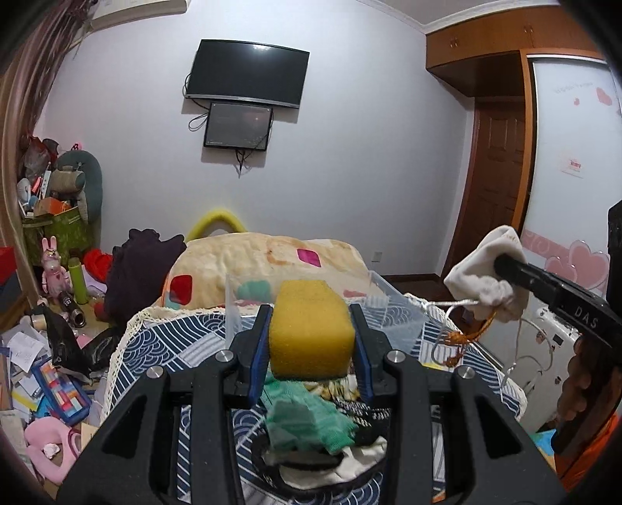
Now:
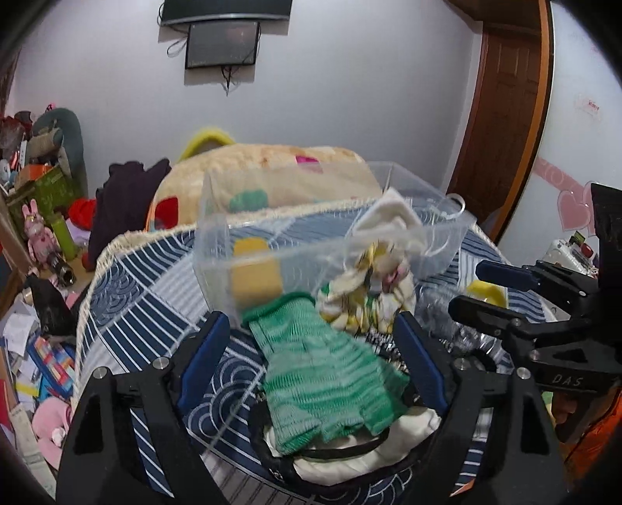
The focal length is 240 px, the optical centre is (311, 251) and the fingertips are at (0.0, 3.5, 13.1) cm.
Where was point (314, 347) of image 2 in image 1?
[298, 402]
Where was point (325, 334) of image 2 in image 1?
[305, 396]
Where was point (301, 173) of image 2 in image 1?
[301, 266]
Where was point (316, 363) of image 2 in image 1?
[298, 410]
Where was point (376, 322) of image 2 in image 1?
[343, 392]
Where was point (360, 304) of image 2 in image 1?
[332, 380]
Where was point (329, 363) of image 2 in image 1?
[306, 411]
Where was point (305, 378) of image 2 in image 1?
[290, 416]
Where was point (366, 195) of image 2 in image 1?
[357, 288]
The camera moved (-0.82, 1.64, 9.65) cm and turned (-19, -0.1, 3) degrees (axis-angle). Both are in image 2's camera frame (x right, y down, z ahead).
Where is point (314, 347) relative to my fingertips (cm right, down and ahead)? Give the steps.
Same point in image 1: (298, 402)
Lens distortion: too large to triangulate
Estimated depth ≈ 12.8 cm
Right of the camera ≈ 0.2 cm
Down from the camera ≈ 5.5 cm
Offset = (right, down, depth) − fingertips = (0.2, 5.5, 12.8) − (0.0, 3.5, 13.1) = (0.2, 2.0, -0.3) cm
Between the fingers? no
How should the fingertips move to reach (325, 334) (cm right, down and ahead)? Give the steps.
Same point in image 1: (305, 396)
Lens distortion: too large to triangulate
Estimated depth ≈ 14.1 cm
Right of the camera ≈ 0.9 cm
Down from the camera ≈ 5.1 cm
Offset = (right, down, depth) − fingertips = (0.9, 5.1, 14.1) − (0.0, 3.5, 13.1) = (0.9, 1.6, 1.0) cm
Between the fingers? no
